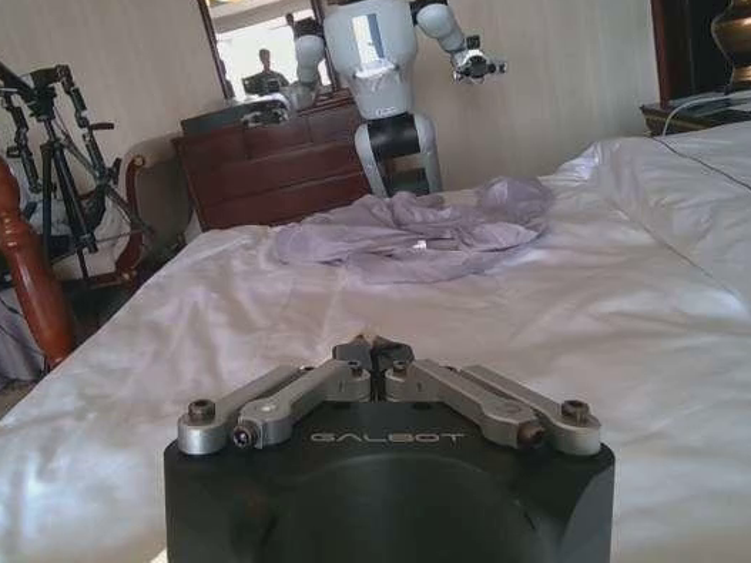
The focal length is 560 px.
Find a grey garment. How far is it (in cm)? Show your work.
Position in the image: (406, 238)
Edges: (277, 255), (543, 220)
Apparent size = sqrt((543 - 277)^2 + (255 - 220)^2) = 268 px
Actual size ≈ 57.4 cm
Depth = focal length * actual size / apparent size = 560 * 57.4 / 268 = 119.9 cm
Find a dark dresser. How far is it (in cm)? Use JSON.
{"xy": [285, 171], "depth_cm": 309.7}
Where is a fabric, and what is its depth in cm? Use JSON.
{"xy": [596, 314], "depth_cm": 69.7}
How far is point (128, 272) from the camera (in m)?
3.052
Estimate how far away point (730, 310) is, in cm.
64.8
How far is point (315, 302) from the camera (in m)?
0.989
